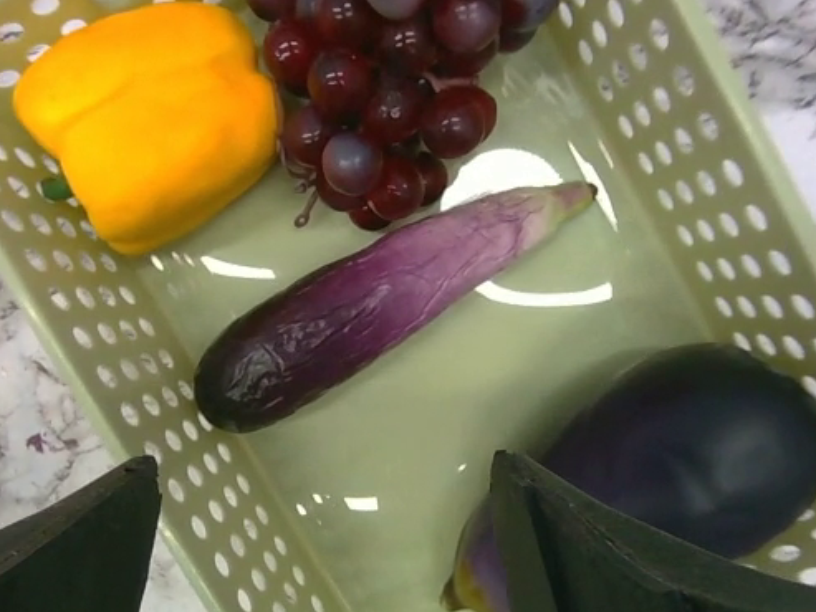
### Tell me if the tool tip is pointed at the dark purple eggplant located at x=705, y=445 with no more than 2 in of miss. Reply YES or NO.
NO

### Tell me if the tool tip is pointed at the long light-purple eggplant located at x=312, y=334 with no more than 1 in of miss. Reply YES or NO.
NO

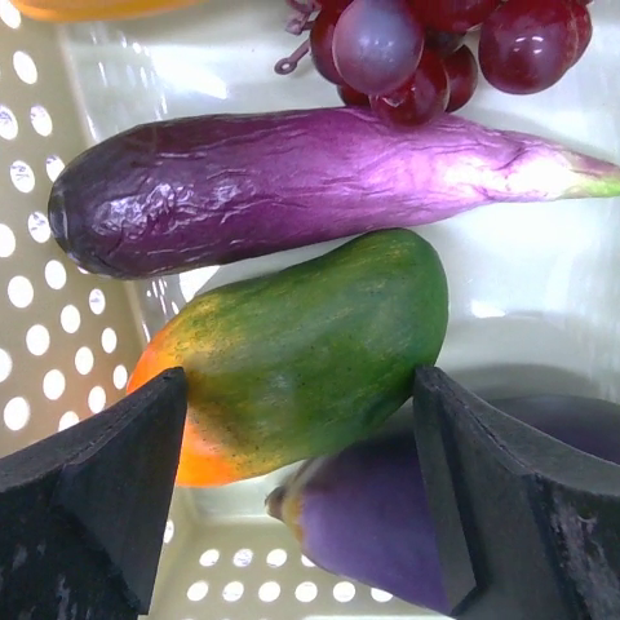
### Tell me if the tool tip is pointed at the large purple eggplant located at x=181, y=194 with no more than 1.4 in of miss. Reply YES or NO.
NO

